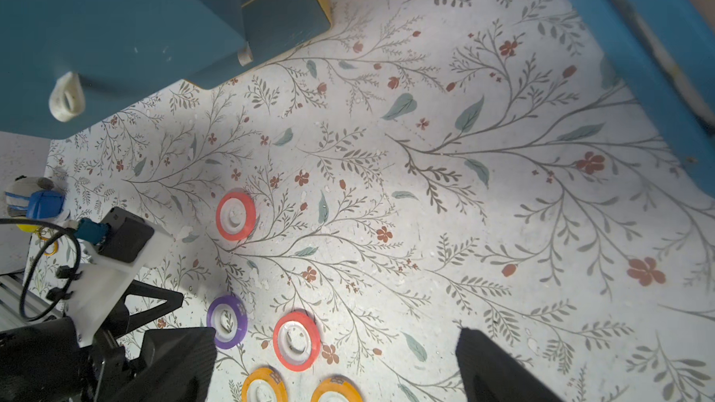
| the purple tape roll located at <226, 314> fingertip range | 0.27 metres. |
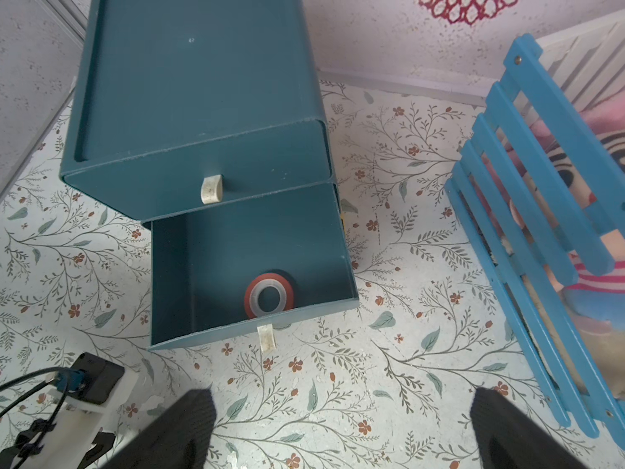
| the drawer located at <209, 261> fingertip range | 0.30 metres. |
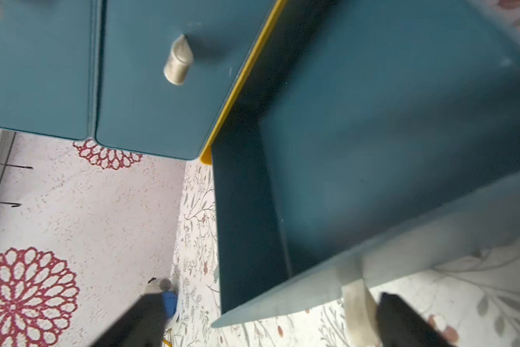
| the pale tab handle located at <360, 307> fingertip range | 0.04 metres. |
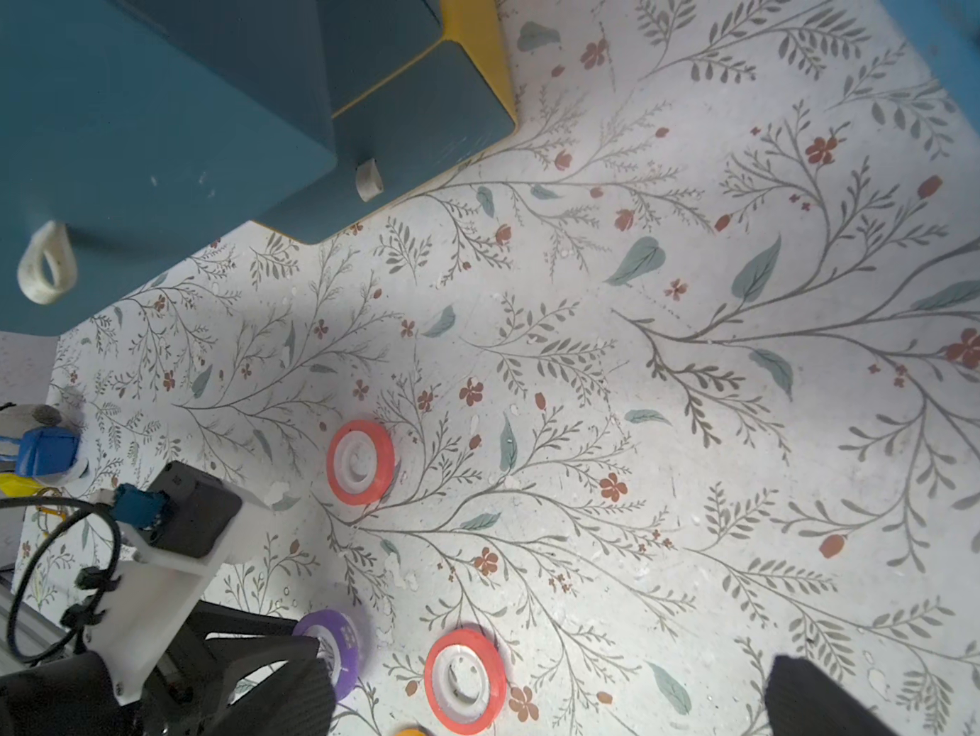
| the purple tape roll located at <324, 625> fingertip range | 0.27 metres. |
